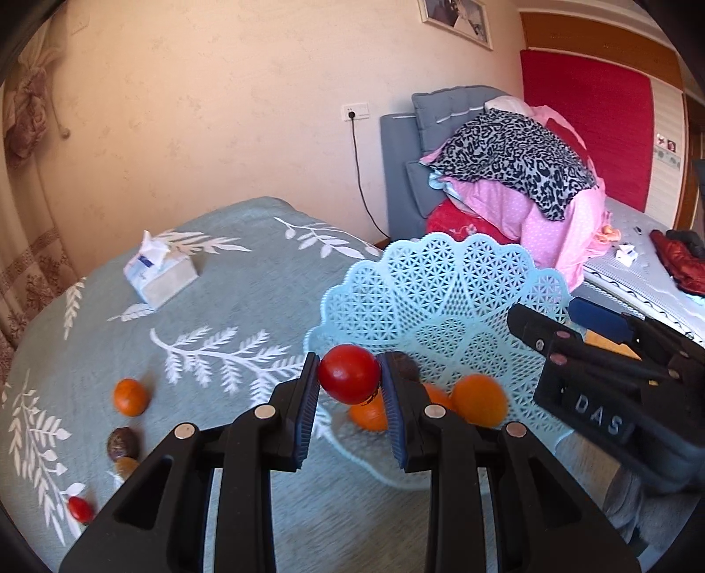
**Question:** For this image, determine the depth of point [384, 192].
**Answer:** 158.8 centimeters

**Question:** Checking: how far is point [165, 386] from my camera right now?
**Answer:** 22.2 centimeters

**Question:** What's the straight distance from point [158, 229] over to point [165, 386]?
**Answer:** 100.2 centimeters

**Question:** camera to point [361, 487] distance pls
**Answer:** 14.9 centimeters

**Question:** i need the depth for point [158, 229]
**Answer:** 92.3 centimeters

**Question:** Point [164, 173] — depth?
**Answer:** 84.2 centimeters

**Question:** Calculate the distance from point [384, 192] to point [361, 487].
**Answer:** 163.0 centimeters

